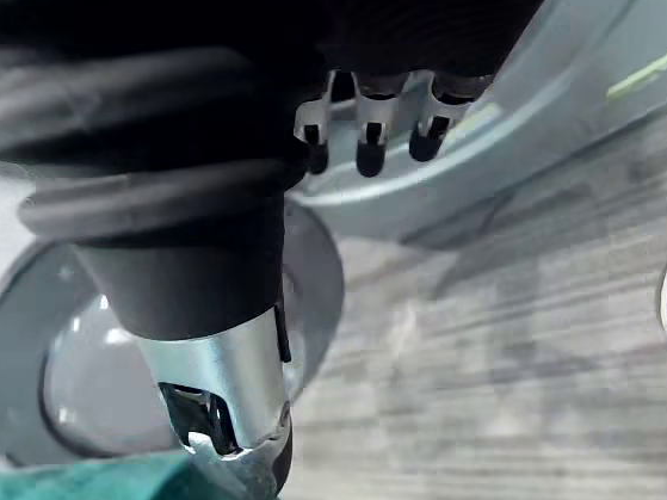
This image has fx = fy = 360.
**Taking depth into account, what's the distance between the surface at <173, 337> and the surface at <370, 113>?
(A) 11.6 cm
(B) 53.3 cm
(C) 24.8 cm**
A

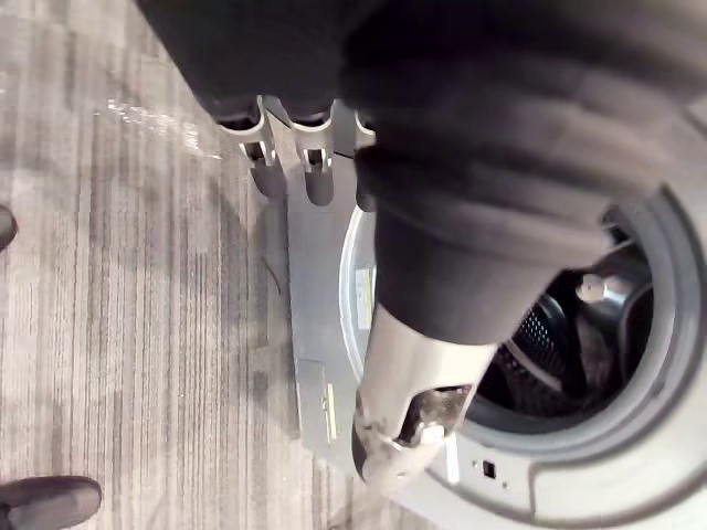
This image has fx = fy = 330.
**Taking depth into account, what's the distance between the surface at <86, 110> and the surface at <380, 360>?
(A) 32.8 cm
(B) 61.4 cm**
B

